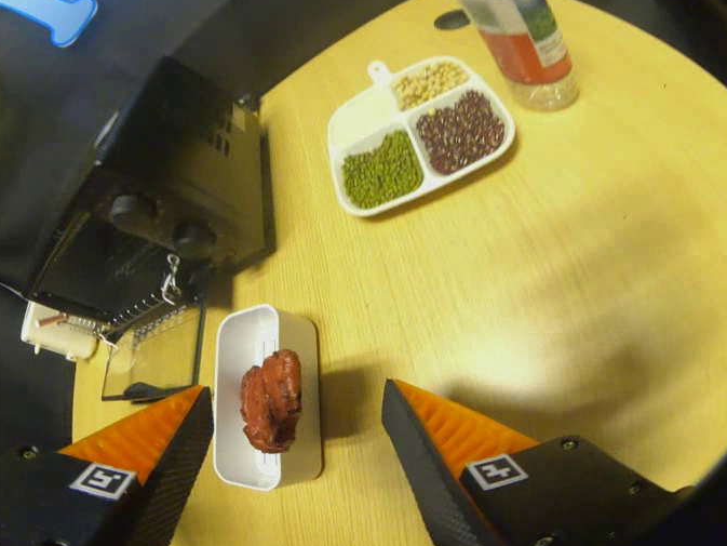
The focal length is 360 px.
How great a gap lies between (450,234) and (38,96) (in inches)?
25.75

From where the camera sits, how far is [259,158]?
0.363 metres

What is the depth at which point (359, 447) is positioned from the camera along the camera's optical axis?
20.4 cm

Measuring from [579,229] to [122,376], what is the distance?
609mm

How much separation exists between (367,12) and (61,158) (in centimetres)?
60.9

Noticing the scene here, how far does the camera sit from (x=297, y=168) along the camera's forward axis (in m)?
0.345

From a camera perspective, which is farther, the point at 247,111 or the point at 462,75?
the point at 247,111

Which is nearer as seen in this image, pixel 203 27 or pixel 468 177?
pixel 468 177

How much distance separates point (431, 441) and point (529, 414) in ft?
0.316

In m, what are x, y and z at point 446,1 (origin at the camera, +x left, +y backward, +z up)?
(-0.137, -0.301, 0.380)

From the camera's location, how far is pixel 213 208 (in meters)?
0.262

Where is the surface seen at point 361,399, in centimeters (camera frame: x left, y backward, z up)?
(-0.2, -21.8, -9.6)

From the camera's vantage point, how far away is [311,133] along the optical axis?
1.161 feet

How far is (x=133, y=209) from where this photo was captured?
0.712 feet

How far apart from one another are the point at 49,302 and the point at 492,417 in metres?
0.497

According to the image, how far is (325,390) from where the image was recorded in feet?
0.769

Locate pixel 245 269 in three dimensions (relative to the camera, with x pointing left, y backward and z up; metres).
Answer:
(0.120, -0.338, 0.003)

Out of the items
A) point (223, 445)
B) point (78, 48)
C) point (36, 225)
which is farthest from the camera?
point (36, 225)

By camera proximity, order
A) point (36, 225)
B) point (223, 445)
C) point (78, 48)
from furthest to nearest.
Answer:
point (36, 225) > point (78, 48) > point (223, 445)

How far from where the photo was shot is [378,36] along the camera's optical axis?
1.134ft

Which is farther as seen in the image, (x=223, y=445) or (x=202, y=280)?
(x=202, y=280)

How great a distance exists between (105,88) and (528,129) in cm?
57.2

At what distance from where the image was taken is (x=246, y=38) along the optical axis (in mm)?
353
